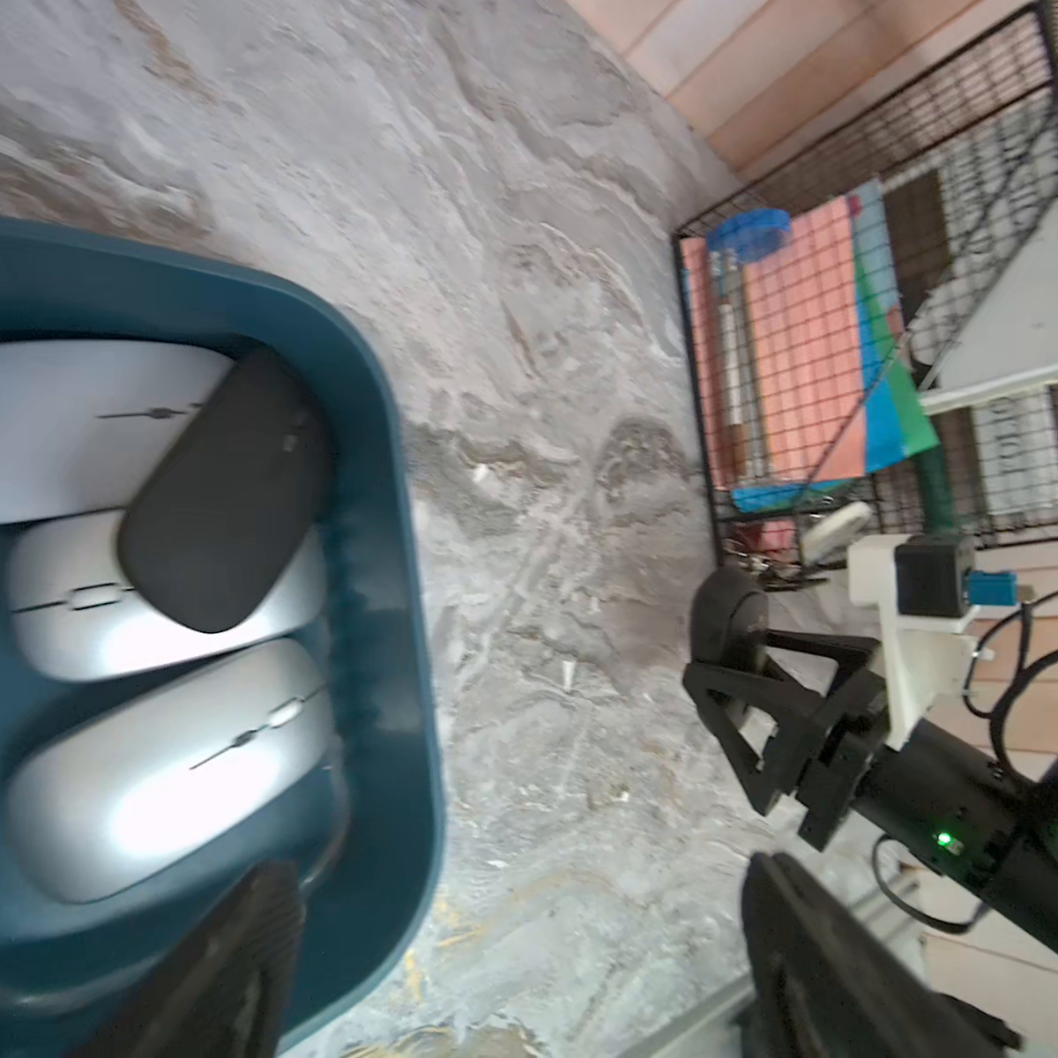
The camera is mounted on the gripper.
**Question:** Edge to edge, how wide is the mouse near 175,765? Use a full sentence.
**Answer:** The width of the mouse near 175,765 is 57 millimetres.

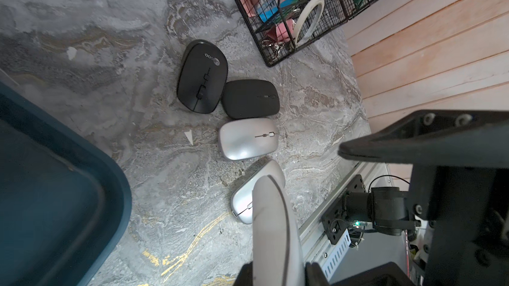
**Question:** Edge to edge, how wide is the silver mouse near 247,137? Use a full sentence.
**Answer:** The width of the silver mouse near 247,137 is 55 millimetres.

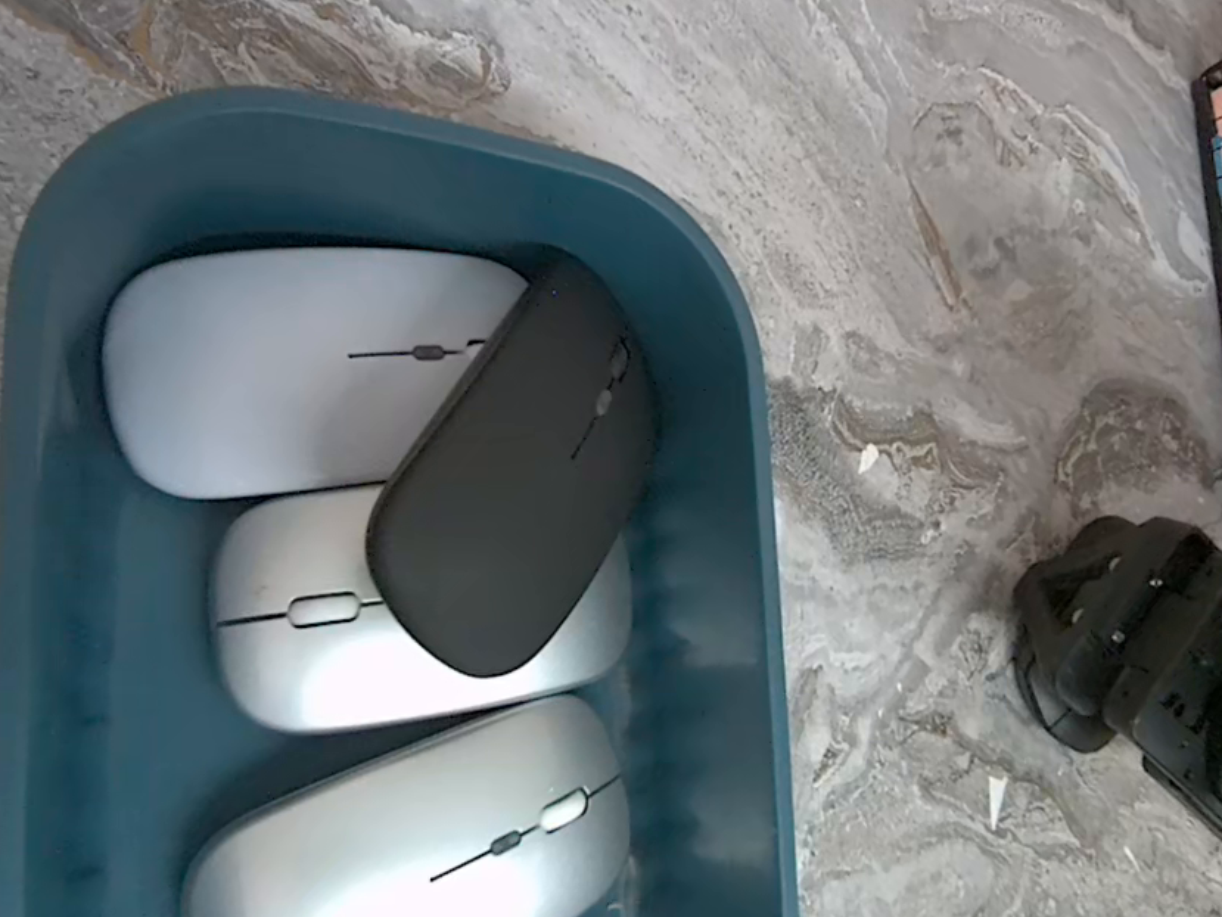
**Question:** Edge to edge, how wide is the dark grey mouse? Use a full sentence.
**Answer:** The width of the dark grey mouse is 56 millimetres.

